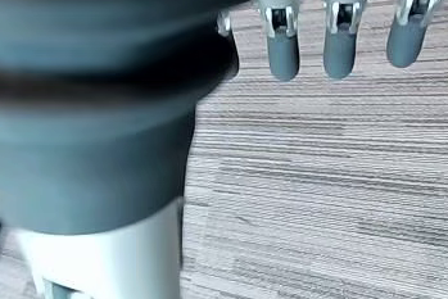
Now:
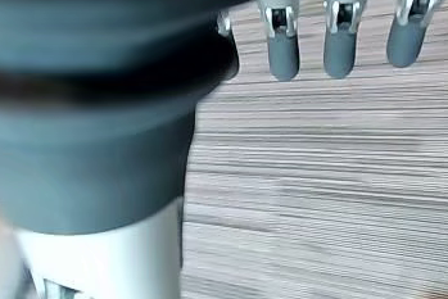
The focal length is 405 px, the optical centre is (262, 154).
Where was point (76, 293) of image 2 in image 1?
on the gripper
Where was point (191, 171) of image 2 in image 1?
hidden
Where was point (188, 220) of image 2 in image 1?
hidden
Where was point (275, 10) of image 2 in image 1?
on the gripper
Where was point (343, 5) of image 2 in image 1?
on the gripper
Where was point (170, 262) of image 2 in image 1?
on the gripper
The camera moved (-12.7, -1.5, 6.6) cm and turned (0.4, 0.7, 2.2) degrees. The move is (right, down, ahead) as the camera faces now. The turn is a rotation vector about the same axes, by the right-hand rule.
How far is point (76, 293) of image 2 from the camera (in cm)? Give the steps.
In image 1: it moves with the camera, so can't triangulate
Depth ≈ 6.9 cm
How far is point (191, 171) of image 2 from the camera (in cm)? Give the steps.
In image 1: hidden, so can't triangulate
Depth ≈ 82.6 cm
